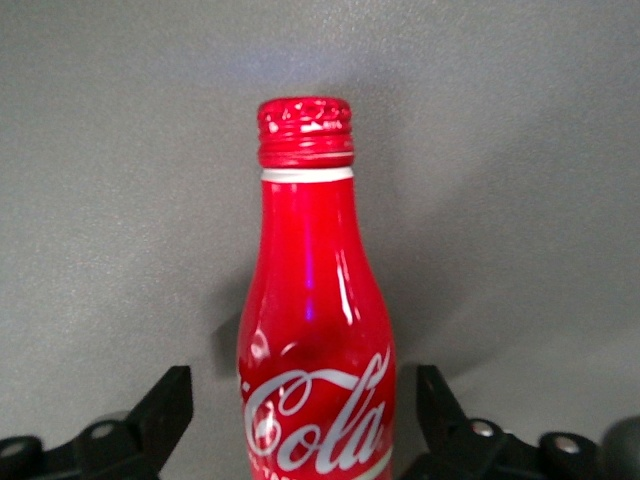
<question>what depth is pixel (159, 44) at
[A] 5.2 inches
[B] 10.8 inches</question>
<answer>A</answer>
<question>how far away is pixel (356, 350) from the camera in this shot
[A] 37.3 inches
[B] 17.9 inches
[C] 4.1 inches
[D] 8.6 inches</question>
<answer>C</answer>
<question>Need depth of pixel (324, 278) from the camera.
[A] 4.1 inches
[B] 2.2 inches</question>
<answer>A</answer>
<question>I need to know which of pixel (45, 22) and pixel (287, 188) is farther from the camera.
[A] pixel (287, 188)
[B] pixel (45, 22)</question>
<answer>B</answer>
<question>How far does pixel (7, 233) lie from the point of view of this shot?
[A] 5.8 inches
[B] 9.0 inches</question>
<answer>A</answer>
<question>Estimate how far from the lens pixel (227, 427) is.
[A] 28.5 inches
[B] 6.4 inches
[C] 13.5 inches
[D] 60.2 inches</question>
<answer>B</answer>
